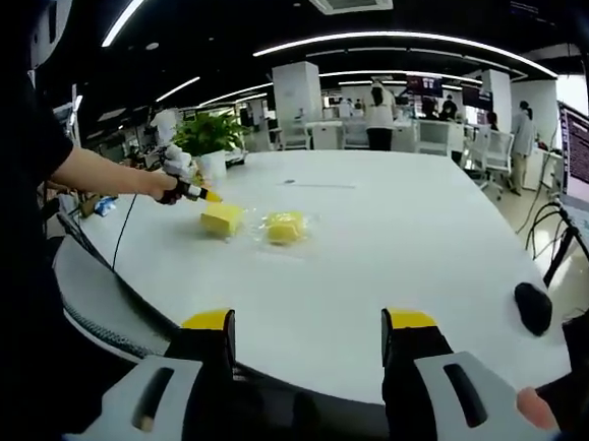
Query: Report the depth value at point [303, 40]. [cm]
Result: approximately 303.4 cm
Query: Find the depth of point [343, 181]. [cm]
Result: approximately 70.9 cm
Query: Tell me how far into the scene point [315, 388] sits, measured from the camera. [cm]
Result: approximately 17.6 cm
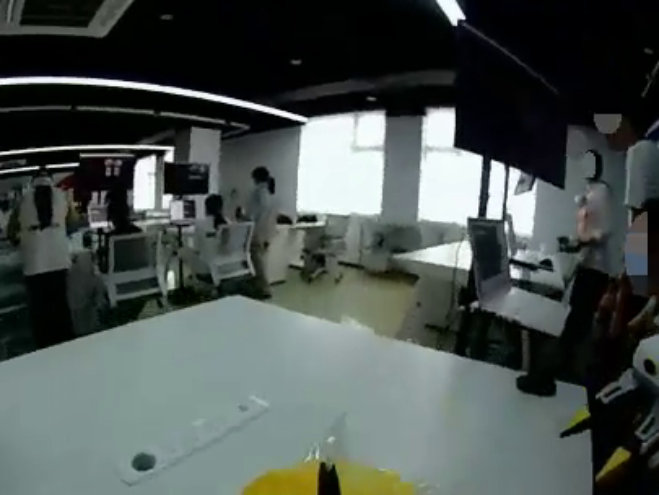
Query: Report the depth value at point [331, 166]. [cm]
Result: approximately 569.7 cm
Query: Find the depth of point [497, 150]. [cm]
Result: approximately 79.7 cm
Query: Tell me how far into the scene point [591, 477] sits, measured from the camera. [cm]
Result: approximately 32.6 cm
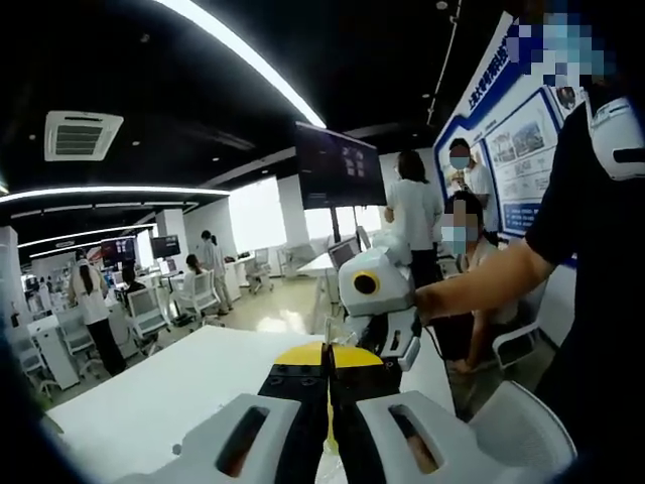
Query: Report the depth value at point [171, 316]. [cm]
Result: approximately 302.2 cm
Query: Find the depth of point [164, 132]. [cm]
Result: approximately 203.5 cm
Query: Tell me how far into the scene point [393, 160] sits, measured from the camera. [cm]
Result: approximately 440.2 cm
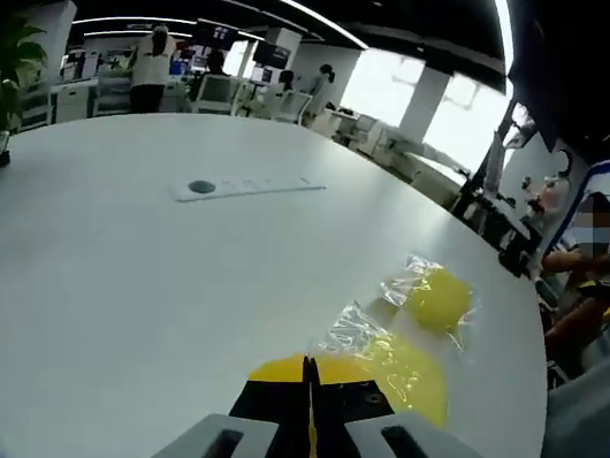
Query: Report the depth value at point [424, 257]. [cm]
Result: approximately 37.3 cm
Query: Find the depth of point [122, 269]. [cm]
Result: approximately 17.0 cm
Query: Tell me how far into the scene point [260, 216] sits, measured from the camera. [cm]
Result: approximately 31.3 cm
